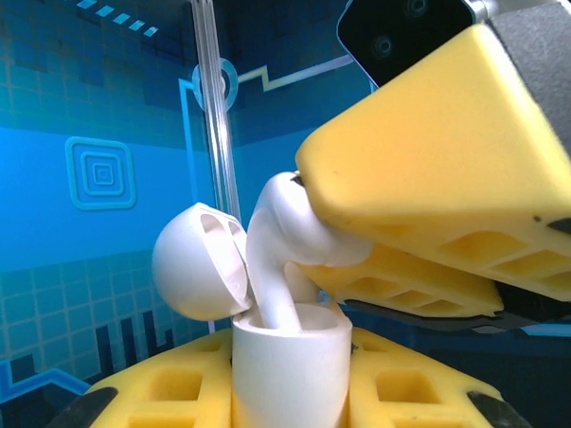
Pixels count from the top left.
Out of the spot at <490, 246> and the spot at <4, 367>, which is closer in? The spot at <490, 246>
What's the depth of the spot at <198, 69> in this frame, in centimetres? 82.1cm
Tell me whether the spot at <143, 35> is closer to the camera than the spot at <499, 337>. No
What is the depth value of the spot at <33, 115>, in centimetres? 51.6cm
